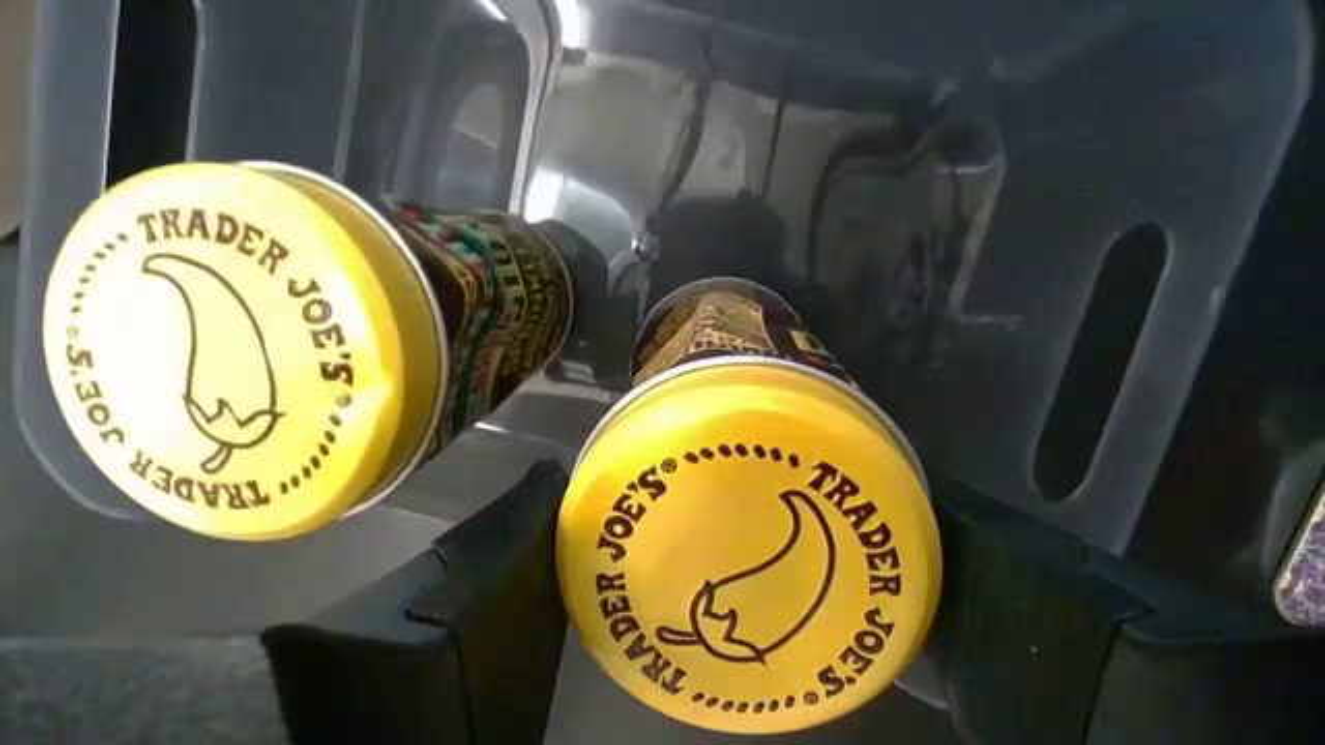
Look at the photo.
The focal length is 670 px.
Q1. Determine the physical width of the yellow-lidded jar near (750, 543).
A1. 4.7 cm

